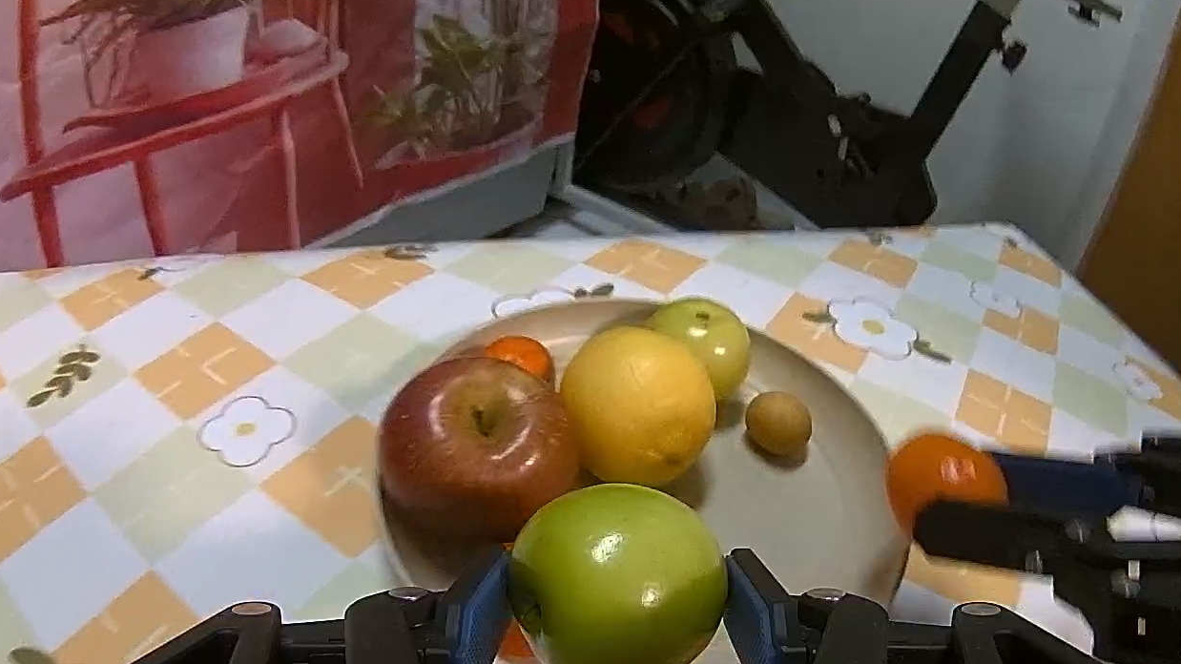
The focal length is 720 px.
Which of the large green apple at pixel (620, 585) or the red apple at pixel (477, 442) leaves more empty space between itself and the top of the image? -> the large green apple
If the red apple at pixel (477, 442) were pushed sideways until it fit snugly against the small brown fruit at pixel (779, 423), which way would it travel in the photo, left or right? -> right
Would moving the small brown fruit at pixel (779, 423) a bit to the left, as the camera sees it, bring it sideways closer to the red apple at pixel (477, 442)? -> yes
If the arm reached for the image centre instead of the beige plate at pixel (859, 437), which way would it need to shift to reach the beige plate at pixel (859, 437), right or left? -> right
